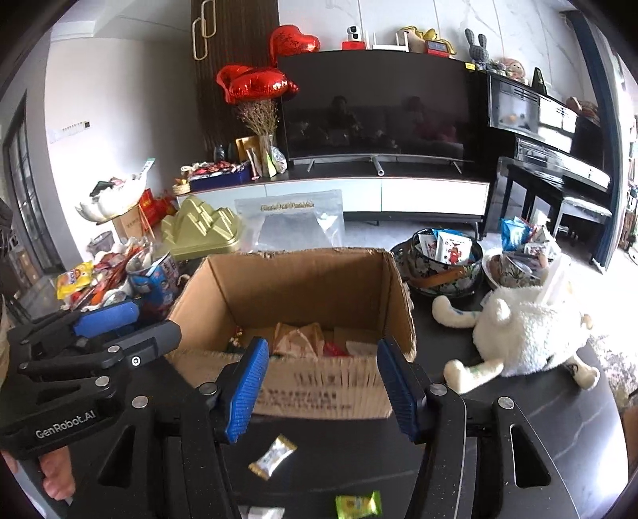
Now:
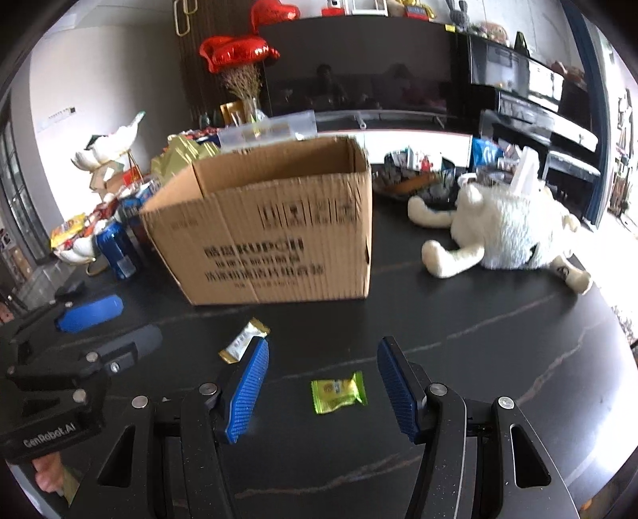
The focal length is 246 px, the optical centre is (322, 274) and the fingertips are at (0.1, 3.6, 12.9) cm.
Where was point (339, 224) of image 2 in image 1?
[375, 386]
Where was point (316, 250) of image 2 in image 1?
[348, 398]
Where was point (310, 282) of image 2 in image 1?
[337, 412]
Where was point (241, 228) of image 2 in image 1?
[275, 382]
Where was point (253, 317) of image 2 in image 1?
[280, 434]
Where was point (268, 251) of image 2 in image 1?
[301, 396]
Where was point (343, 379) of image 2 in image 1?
[364, 496]
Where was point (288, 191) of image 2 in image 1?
[328, 367]
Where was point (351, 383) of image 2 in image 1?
[370, 501]
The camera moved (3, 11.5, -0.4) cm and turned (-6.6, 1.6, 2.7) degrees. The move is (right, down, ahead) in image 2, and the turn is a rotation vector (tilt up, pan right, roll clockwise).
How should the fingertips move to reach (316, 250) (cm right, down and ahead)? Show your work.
Match in image 1: (348, 398)
Lens distortion: too large to triangulate
Estimated depth ~ 23.1 cm
Right of the camera = (x - centre x) * depth / focal length = (316 - 322) * 23.1 / 246 = -0.6 cm
Down from the camera = (y - centre y) * depth / focal length = (250 - 274) * 23.1 / 246 = -2.3 cm
From the fingertips = (right, down, depth) - fingertips = (-0.6, -2.3, 23.1) - (0.1, 3.6, 12.9) = (-0.7, -5.9, 10.2) cm
Between the fingers? no
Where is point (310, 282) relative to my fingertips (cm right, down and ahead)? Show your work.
Match in image 1: (337, 412)
Lens distortion: too large to triangulate
Estimated depth ~ 26.4 cm
Right of the camera = (x - centre x) * depth / focal length = (310 - 322) * 26.4 / 246 = -1.3 cm
Down from the camera = (y - centre y) * depth / focal length = (282 - 274) * 26.4 / 246 = 0.9 cm
From the fingertips = (right, down, depth) - fingertips = (-1.3, 0.9, 26.4) - (0.1, 3.6, 12.9) = (-1.4, -2.7, 13.5) cm
Between the fingers? no
